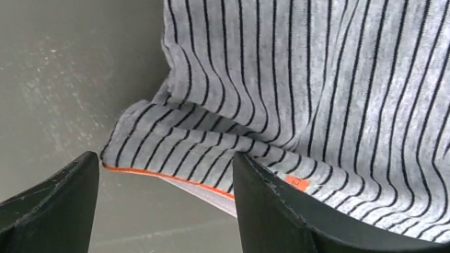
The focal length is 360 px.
Should the TCP slide left or right to align with the grey striped underwear seen at (317, 37)? right
If the gripper moves 1 centimetre in the direction it points, is it still short of the grey striped underwear seen at (317, 37), or not? Yes or no? yes
